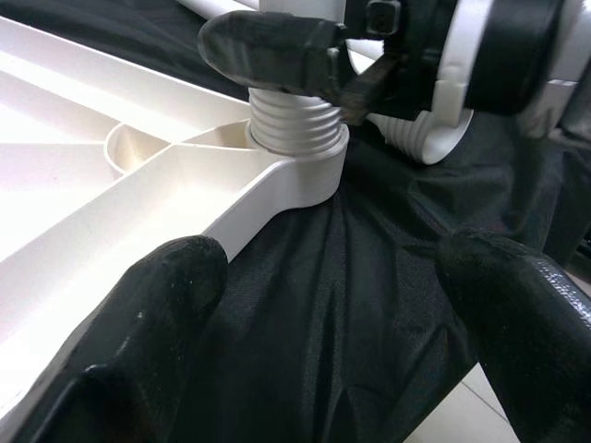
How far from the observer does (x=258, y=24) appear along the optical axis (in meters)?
0.133

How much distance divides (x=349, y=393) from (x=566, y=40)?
142 mm

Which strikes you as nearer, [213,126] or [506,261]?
[506,261]

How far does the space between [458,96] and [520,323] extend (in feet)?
0.262

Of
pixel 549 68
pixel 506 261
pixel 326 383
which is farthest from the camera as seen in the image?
pixel 326 383

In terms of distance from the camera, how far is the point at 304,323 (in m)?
0.169

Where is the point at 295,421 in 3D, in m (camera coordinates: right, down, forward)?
(-0.002, 0.076, 0.143)

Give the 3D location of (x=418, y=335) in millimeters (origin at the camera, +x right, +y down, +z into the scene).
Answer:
(56, 53, 176)

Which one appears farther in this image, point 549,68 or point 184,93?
point 184,93

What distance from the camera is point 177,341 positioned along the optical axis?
2.76 inches

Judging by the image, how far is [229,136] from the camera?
0.745 ft

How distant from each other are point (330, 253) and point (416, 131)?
0.096 metres

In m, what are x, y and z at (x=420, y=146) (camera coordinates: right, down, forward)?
(0.076, -0.047, 0.236)

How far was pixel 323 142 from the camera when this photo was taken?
0.637ft

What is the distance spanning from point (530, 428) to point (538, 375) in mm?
11

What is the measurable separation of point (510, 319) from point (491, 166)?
232 mm

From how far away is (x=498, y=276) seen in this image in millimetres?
74

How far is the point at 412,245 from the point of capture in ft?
0.681

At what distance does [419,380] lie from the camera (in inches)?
6.68

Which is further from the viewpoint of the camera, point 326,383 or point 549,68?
point 326,383

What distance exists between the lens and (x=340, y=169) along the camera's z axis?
21.8 cm

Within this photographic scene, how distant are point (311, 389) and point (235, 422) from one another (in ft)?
0.103

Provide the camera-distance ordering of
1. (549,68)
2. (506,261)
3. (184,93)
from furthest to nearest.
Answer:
(184,93) > (549,68) > (506,261)
